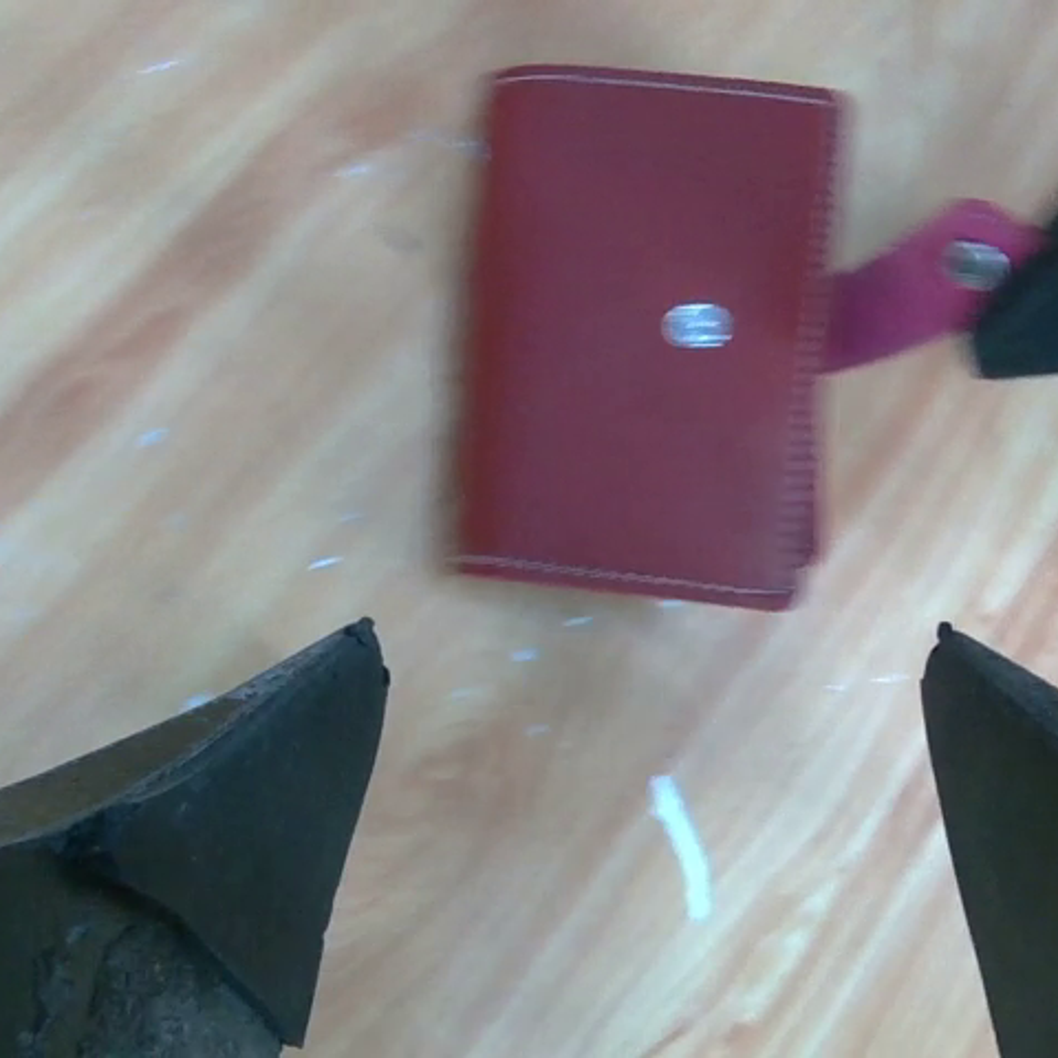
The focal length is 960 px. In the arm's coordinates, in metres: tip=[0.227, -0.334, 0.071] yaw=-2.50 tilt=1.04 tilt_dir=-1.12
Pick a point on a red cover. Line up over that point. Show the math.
Red cover: pixel (655, 210)
Going straight down, the gripper lands at: (567, 651)
Error right in the image: about 0.006 m
Error up in the image: about 0.085 m
Image right, in the arm's axes = (cos(yaw), sin(yaw)) = (cos(-2.50), sin(-2.50)) = (-0.801, -0.598)
Image up, in the arm's axes = (-sin(yaw), cos(yaw)) = (0.598, -0.801)
Move = error right * image right + error up * image up = 0.006 * (-0.801, -0.598) + 0.085 * (0.598, -0.801) = (0.046, -0.072) m
Target = tip + move = (0.227, -0.334) + (0.046, -0.072) = (0.273, -0.406) m
Distance to move = sqrt(0.046^2 + (-0.072)^2) = 0.085 m
Lined up before the move (within 0.02 m)? 0.085 >= 0.02, so no
